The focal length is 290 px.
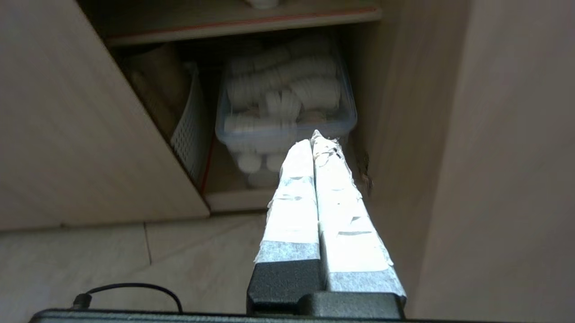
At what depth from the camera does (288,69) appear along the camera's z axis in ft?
2.381

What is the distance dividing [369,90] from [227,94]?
1.105 ft

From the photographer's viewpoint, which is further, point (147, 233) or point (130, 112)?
point (147, 233)

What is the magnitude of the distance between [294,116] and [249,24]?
0.775ft

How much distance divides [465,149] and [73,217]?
0.881m

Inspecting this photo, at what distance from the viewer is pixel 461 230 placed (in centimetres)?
31.5

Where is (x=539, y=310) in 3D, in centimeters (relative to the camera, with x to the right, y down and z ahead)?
(20.5, 12.1, 23.1)

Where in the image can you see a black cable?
[130,285]

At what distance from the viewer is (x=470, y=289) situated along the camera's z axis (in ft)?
1.051

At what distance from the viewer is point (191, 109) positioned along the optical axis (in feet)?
2.390

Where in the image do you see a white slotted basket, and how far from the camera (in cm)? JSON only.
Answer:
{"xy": [190, 134], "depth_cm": 73.4}

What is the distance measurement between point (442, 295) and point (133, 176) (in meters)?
0.601

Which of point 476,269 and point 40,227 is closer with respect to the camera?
point 476,269

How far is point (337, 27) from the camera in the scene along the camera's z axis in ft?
2.618

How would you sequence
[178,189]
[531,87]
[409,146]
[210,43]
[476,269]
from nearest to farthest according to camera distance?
[531,87] → [476,269] → [409,146] → [178,189] → [210,43]

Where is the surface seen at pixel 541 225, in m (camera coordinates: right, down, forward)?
(0.191, 0.047, 0.213)

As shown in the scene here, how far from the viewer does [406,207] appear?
453 mm

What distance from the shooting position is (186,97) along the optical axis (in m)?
0.758

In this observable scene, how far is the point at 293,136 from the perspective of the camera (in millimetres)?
592
